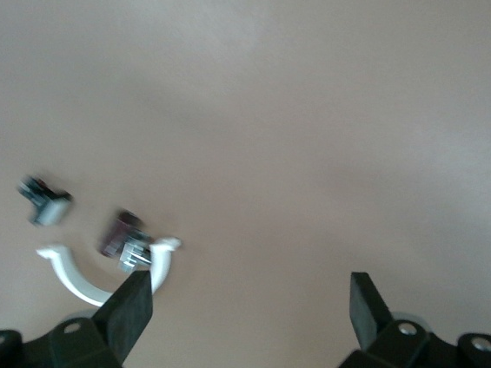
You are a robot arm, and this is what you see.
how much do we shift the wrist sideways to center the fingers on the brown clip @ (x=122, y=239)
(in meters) 0.191 meters left
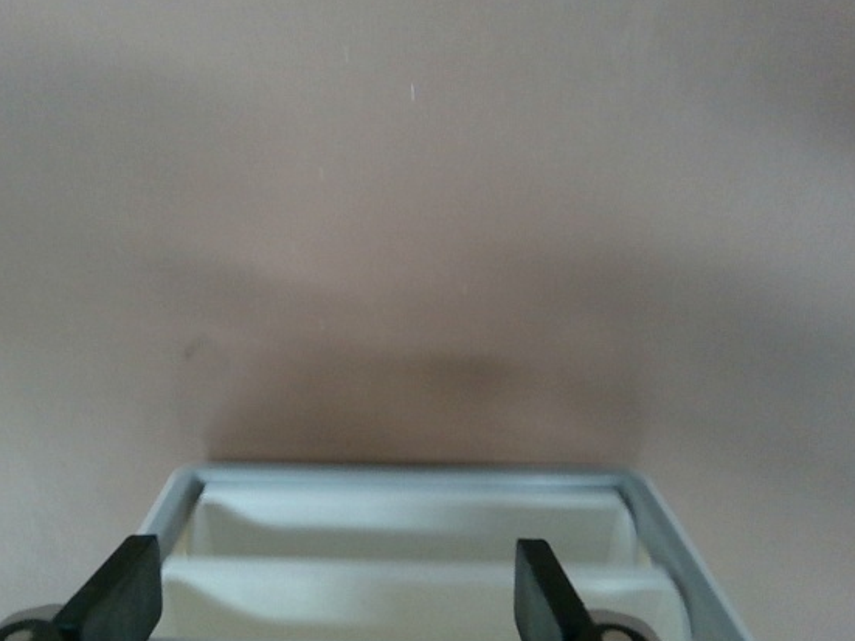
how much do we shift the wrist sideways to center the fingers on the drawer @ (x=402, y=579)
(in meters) 0.023 meters right
